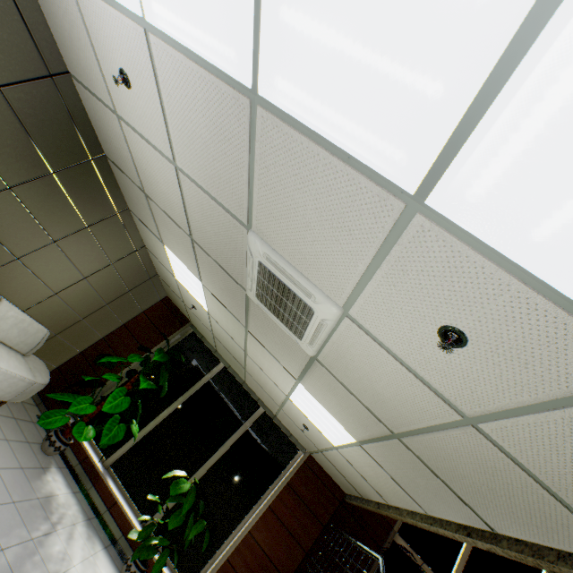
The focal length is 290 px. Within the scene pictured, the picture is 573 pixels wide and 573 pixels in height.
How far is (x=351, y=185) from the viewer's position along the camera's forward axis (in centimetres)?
138

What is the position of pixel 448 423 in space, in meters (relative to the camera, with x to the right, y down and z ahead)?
(1.10, 0.92, 1.93)

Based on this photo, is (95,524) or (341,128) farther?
(95,524)

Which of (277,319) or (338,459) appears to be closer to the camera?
(277,319)

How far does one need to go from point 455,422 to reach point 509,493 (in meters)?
0.59

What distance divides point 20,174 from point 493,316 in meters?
4.94

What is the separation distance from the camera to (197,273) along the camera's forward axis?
4172mm

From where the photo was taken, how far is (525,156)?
87 centimetres

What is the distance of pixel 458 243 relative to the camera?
116cm

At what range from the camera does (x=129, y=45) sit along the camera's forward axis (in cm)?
204

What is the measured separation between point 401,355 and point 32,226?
4.94 m

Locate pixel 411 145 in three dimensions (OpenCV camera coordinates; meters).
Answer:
(0.47, -0.53, 1.08)

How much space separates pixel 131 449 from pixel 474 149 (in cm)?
712

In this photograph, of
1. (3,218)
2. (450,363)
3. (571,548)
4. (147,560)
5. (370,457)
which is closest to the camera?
(450,363)

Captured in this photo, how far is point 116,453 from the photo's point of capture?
562 cm

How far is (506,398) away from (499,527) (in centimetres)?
161

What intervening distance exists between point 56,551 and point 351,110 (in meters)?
5.58

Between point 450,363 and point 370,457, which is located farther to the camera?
point 370,457

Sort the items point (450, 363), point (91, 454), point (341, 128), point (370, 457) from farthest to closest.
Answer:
point (91, 454) > point (370, 457) > point (450, 363) > point (341, 128)

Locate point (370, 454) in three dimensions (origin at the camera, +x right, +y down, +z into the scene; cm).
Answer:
(98, 196, 335)

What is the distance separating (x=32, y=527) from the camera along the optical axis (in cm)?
347

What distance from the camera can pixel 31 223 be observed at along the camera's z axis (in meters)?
3.94

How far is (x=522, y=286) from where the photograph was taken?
1084 millimetres
